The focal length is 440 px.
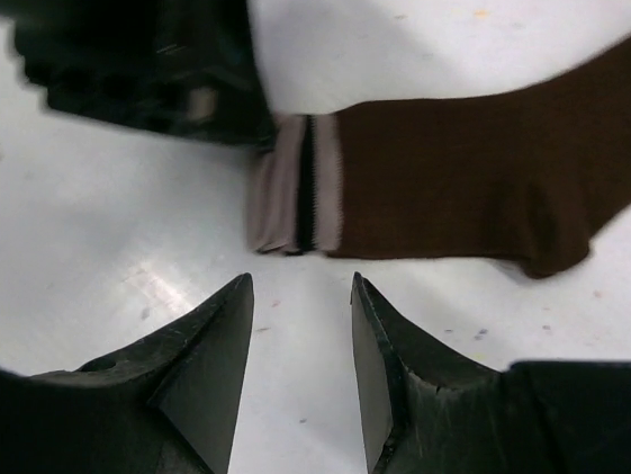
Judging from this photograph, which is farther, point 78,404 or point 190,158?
point 190,158

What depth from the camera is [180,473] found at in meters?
0.076

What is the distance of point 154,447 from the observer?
0.064 m

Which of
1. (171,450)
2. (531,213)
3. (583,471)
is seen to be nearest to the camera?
(583,471)

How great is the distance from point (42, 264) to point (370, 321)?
0.635 feet

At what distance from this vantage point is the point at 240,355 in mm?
126

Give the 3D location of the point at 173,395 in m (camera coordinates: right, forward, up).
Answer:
(-0.023, 0.071, -0.025)

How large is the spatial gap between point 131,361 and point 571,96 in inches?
9.51

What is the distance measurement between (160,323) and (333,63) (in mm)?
161

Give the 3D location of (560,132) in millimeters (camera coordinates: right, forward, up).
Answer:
(125, 223, 53)

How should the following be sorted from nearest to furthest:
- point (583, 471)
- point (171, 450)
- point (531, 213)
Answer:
point (583, 471) → point (171, 450) → point (531, 213)

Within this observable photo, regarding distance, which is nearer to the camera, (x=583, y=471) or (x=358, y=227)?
(x=583, y=471)

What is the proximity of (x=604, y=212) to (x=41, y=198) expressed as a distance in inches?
11.26

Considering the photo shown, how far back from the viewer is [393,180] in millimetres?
222

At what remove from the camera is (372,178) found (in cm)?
22.3

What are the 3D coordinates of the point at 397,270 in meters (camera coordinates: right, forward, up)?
(0.041, 0.222, -0.017)

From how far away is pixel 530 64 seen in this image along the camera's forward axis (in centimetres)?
23.3

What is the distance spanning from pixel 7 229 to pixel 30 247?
1.6cm

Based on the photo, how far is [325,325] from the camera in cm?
21.9

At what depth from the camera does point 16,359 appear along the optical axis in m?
0.218

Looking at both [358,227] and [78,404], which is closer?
[78,404]

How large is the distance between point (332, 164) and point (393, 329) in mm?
139

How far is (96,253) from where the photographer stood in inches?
8.79
